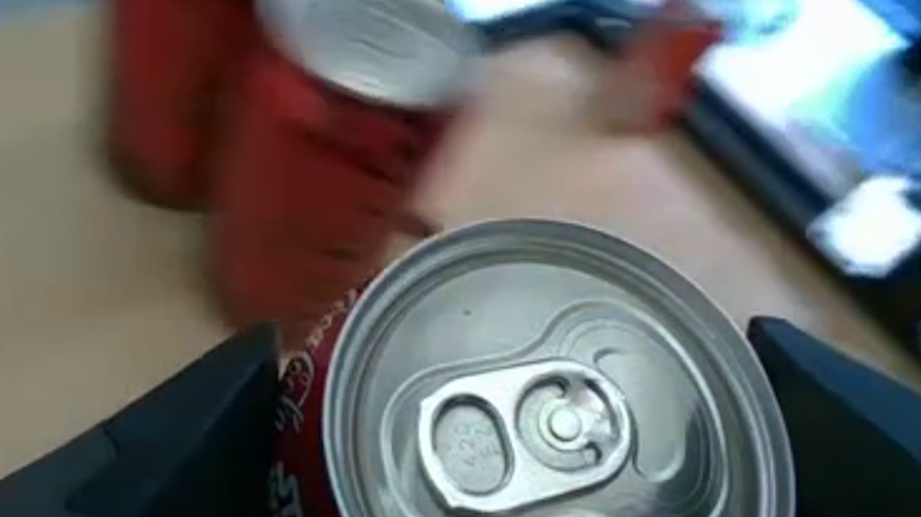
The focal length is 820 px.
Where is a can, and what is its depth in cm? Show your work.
Pixel: (530, 508)
Edges: (277, 440), (786, 440)
Size in the image = 786 - 277 = 509 px
Actual size ~ 5.4 cm
Distance = focal length * actual size / size in the image = 820 * 5.4 / 509 = 8.7 cm
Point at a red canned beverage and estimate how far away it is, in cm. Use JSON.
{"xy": [362, 74], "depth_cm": 20.2}
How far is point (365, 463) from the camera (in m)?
0.082
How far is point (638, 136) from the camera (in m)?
0.684
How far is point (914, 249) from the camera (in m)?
0.691
